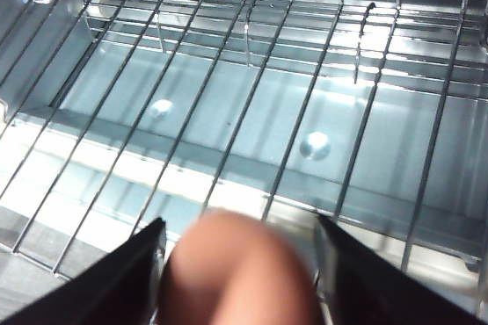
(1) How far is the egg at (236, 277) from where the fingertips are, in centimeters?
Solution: 3.7 centimetres
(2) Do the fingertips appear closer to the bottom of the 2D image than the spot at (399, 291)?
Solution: no
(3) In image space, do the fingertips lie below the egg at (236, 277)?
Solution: no
